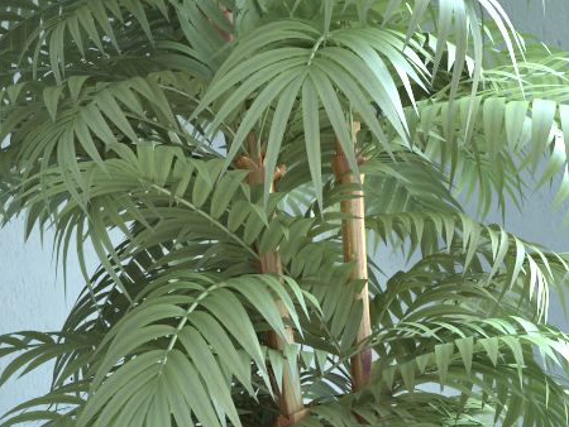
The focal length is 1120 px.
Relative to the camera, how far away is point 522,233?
233 cm

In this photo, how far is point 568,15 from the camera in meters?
1.87

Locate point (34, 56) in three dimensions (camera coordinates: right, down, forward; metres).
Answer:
(-0.23, -0.14, 1.06)

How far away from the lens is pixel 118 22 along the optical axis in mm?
1224

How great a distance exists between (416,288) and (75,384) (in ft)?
1.50

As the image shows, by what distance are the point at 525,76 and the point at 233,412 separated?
58cm

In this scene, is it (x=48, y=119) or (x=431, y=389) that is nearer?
(x=48, y=119)

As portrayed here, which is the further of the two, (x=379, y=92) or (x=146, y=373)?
(x=146, y=373)

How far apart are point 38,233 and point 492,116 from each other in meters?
1.42

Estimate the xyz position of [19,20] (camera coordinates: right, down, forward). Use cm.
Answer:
(-30, -22, 131)

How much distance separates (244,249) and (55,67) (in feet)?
0.79

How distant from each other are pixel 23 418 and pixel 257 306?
22 cm

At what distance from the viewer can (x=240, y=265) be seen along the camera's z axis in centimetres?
113

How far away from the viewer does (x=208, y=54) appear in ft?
3.69

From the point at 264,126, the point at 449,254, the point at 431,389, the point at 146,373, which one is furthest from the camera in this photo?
the point at 431,389

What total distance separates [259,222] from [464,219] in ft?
0.85

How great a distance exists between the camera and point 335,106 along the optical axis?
2.52 ft

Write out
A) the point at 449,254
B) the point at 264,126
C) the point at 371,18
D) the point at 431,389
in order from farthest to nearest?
the point at 431,389 → the point at 449,254 → the point at 264,126 → the point at 371,18

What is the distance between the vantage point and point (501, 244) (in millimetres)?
1199

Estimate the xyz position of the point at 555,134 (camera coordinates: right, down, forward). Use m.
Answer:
(0.24, -0.07, 1.01)

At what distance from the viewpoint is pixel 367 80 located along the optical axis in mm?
789

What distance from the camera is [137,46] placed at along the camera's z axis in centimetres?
135
